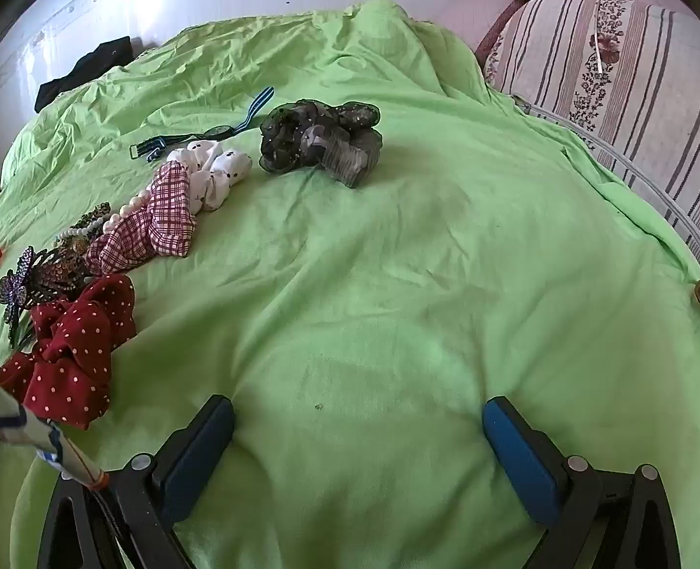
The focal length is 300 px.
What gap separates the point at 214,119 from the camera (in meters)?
0.365

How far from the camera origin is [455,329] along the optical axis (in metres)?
0.117

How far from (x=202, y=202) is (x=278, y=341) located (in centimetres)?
13.7

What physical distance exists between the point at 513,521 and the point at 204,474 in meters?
0.096

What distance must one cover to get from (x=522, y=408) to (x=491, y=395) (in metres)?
0.014

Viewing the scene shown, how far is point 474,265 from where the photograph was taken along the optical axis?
0.144 metres

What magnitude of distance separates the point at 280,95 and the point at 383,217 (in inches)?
14.06

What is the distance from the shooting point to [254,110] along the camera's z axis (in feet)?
1.066

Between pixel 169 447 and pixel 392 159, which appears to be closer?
pixel 169 447

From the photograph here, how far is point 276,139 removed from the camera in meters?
0.196

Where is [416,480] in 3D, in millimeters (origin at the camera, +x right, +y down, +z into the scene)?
(20, 58, 74)

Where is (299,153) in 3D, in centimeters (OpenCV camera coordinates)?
(-3.7, -9.4, 19.8)

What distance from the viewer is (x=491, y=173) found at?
0.219 metres

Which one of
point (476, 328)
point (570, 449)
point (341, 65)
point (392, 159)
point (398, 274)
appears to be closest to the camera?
point (570, 449)

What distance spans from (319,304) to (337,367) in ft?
0.103

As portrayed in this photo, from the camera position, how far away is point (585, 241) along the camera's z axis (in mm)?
162

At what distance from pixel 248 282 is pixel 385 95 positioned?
1.002 ft

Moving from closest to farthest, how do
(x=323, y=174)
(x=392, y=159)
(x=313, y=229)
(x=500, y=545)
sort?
(x=500, y=545)
(x=313, y=229)
(x=323, y=174)
(x=392, y=159)

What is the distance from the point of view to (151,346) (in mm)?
108

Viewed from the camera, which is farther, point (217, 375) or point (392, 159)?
point (392, 159)

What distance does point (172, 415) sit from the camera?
3.51 inches

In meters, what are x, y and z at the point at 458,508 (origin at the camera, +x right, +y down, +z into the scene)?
(0.032, 0.066, 0.066)
